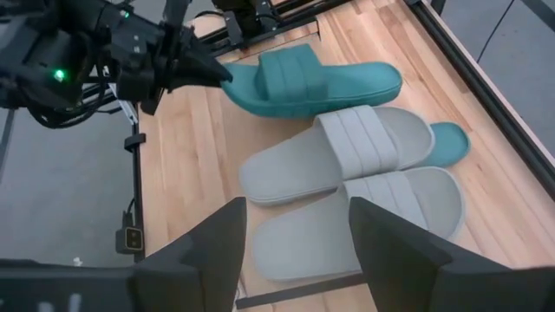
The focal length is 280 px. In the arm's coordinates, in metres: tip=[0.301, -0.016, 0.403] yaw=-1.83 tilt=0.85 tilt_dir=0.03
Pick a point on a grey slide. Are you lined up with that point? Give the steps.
Grey slide: pixel (303, 248)
Going straight down, the gripper lands at: (348, 261)
Error right in the picture ≈ -0.050 m
Error up in the picture ≈ 0.016 m
Picture right, in the arm's axes = (cos(yaw), sin(yaw)) = (cos(-1.83), sin(-1.83)) = (-0.256, -0.967)
Picture up, in the arm's axes = (-sin(yaw), cos(yaw)) = (0.967, -0.256)
Move = error right * picture right + error up * picture up = -0.050 * (-0.256, -0.967) + 0.016 * (0.967, -0.256) = (0.028, 0.044) m
Goal = tip + move = (0.301, -0.016) + (0.028, 0.044) = (0.329, 0.028) m
Length of the move = sqrt(0.028^2 + 0.044^2) = 0.052 m
Lined up (within 0.02 m)? 0.052 >= 0.02, so no
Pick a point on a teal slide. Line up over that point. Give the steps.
Teal slide: pixel (290, 87)
Going straight down, the gripper lands at: (348, 261)
Error right in the picture ≈ -0.048 m
Error up in the picture ≈ 0.207 m
Picture right, in the arm's axes = (cos(yaw), sin(yaw)) = (cos(-1.83), sin(-1.83)) = (-0.256, -0.967)
Picture up, in the arm's axes = (-sin(yaw), cos(yaw)) = (0.967, -0.256)
Move = error right * picture right + error up * picture up = -0.048 * (-0.256, -0.967) + 0.207 * (0.967, -0.256) = (0.212, -0.007) m
Goal = tip + move = (0.301, -0.016) + (0.212, -0.007) = (0.513, -0.023) m
Length of the move = sqrt(0.212^2 + (-0.007)^2) = 0.212 m
Lined up already (within 0.02 m)? 0.212 >= 0.02, so no
